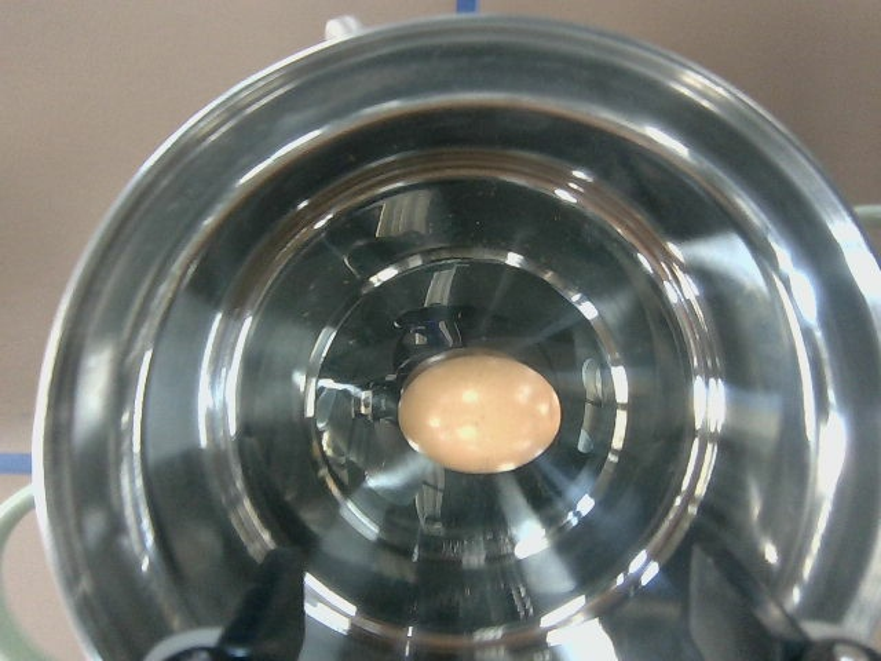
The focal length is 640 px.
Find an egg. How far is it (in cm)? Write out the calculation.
Pixel: (478, 412)
Endpoints: (398, 413), (559, 413)
Span in pixels = 559 − 398 = 161 px
Physical span ≈ 6.0 cm
Depth = focal length × physical span ÷ span in pixels = 640 × 6.0 ÷ 161 = 23.9 cm
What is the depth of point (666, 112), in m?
0.160
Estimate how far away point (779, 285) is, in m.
0.184
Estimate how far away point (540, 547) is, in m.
0.260
